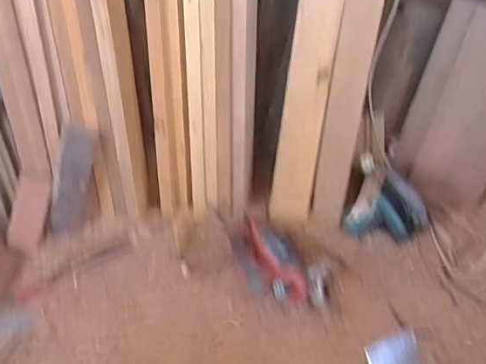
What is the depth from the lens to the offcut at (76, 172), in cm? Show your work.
Opposite edges: (81, 125), (69, 231)
Real size parallel to the image plane: about 28.8 cm
Apparent size = sqrt((81 - 69)^2 + (231 - 125)^2) = 107 px
Focal length: about 490 px
Depth = focal length * real size / apparent size = 490 * 28.8 / 107 = 131.9 cm
